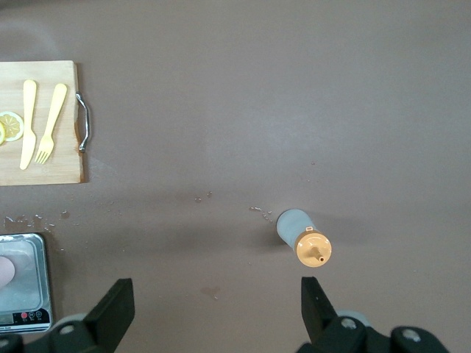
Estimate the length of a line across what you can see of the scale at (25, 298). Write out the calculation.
True size ≈ 20.4 cm
Opposite edges: (26, 234), (26, 332)
Apparent size = 332 - 234 = 98 px
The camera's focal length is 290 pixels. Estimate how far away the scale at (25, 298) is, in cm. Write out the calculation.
Depth = focal length * true size / apparent size = 290 * 20.4 / 98 = 60.4 cm
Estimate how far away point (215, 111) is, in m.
0.57
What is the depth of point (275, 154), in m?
0.57
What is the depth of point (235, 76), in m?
0.56
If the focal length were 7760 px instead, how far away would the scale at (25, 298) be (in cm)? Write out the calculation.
Depth = focal length * true size / apparent size = 7760 * 20.4 / 98 = 1615.3 cm
